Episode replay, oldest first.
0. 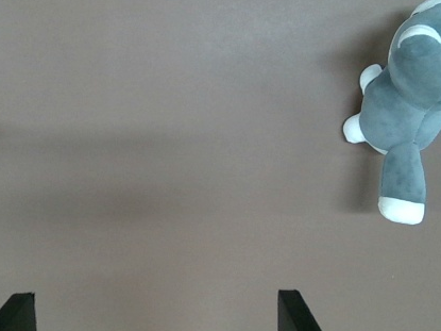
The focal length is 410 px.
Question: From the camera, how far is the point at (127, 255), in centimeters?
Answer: 63.6

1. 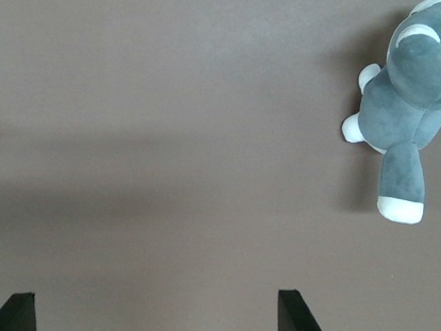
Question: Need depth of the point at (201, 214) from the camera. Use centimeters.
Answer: 62.9

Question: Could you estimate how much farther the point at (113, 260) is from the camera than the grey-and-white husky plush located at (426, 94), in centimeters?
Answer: 15.9

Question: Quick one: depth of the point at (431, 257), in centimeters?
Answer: 66.5

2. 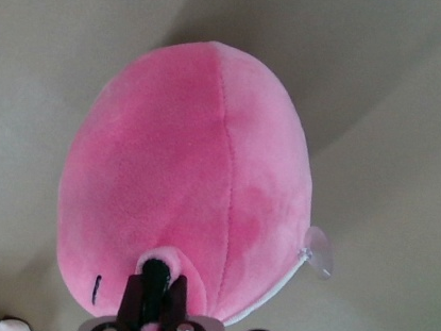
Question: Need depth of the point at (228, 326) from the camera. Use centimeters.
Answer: 48.5

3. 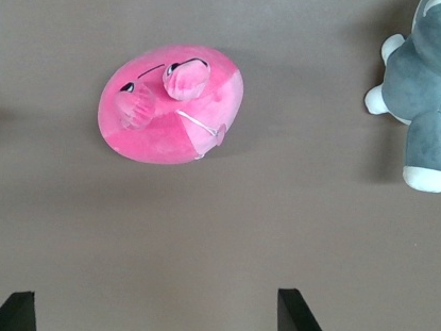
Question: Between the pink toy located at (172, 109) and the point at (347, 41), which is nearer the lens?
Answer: pink toy located at (172, 109)

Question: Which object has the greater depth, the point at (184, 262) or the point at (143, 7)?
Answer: point at (184, 262)

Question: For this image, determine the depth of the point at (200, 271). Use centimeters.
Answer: 67.7

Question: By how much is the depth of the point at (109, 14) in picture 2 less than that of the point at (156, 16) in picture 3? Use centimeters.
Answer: 27.4

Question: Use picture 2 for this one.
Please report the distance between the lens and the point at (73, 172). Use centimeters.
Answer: 17.2

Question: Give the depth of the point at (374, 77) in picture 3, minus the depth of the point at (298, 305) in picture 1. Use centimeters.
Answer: 46.5

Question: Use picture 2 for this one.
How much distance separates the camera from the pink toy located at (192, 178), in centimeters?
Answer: 16.5

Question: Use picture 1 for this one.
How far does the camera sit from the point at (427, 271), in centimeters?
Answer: 67.0

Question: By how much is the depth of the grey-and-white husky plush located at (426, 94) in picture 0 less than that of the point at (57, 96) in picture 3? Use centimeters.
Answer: 10.9

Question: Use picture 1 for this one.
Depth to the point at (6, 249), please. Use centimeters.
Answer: 62.4

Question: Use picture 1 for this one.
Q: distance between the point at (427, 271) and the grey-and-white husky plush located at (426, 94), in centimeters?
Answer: 32.2

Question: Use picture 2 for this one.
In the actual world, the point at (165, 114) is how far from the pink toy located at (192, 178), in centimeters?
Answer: 3.0

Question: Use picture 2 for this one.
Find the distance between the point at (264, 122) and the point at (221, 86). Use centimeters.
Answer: 2.6

